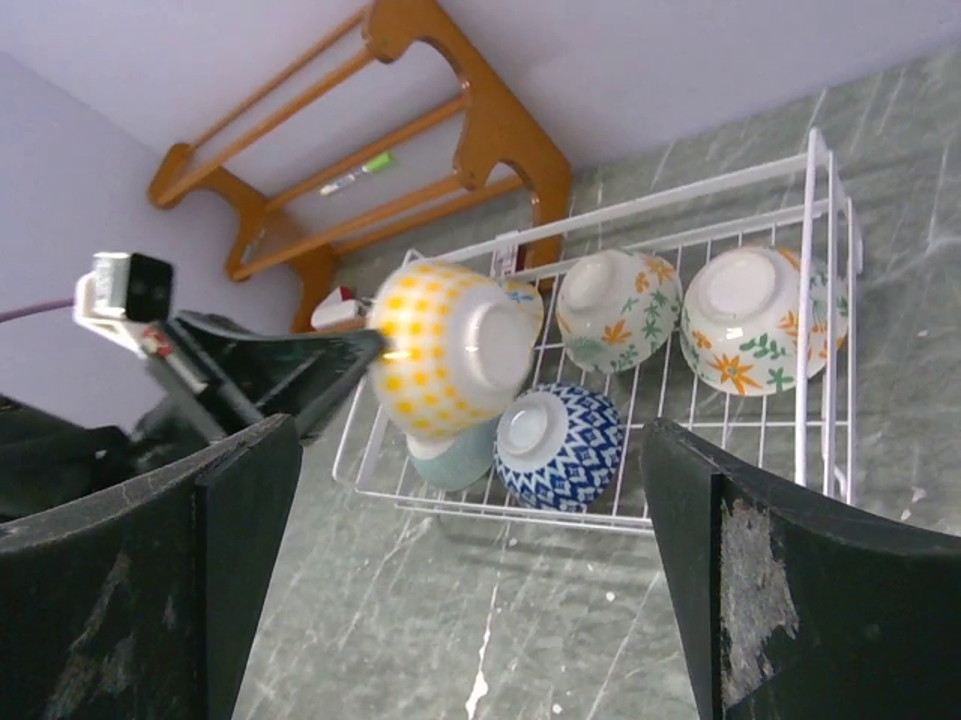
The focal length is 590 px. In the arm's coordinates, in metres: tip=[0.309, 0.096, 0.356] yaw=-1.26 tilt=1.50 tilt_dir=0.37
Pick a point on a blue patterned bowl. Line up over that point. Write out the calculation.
Blue patterned bowl: pixel (559, 444)
Going straight down, the gripper lands at: (824, 622)
Error right in the image ≈ -0.132 m
Error up in the image ≈ 0.129 m
Image right, in the arm's axes = (cos(yaw), sin(yaw)) = (cos(-1.26), sin(-1.26)) = (0.306, -0.952)
Image up, in the arm's axes = (-sin(yaw), cos(yaw)) = (0.952, 0.306)
Move = error right * image right + error up * image up = -0.132 * (0.306, -0.952) + 0.129 * (0.952, 0.306) = (0.082, 0.165) m
Target = tip + move = (0.309, 0.096) + (0.082, 0.165) = (0.391, 0.261) m
Length of the move = sqrt(0.082^2 + 0.165^2) = 0.184 m
Lined up before moving (within 0.02 m)? 0.184 >= 0.02, so no
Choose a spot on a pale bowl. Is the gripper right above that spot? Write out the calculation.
Pale bowl: pixel (452, 455)
Going straight down, the gripper lands at: (824, 622)
Error right in the image ≈ -0.249 m
Error up in the image ≈ 0.156 m
Image right, in the arm's axes = (cos(yaw), sin(yaw)) = (cos(-1.26), sin(-1.26)) = (0.306, -0.952)
Image up, in the arm's axes = (-sin(yaw), cos(yaw)) = (0.952, 0.306)
Move = error right * image right + error up * image up = -0.249 * (0.306, -0.952) + 0.156 * (0.952, 0.306) = (0.072, 0.285) m
Target = tip + move = (0.309, 0.096) + (0.072, 0.285) = (0.381, 0.381) m
Length of the move = sqrt(0.072^2 + 0.285^2) = 0.294 m
Lined up (within 0.02 m)? 0.294 >= 0.02, so no
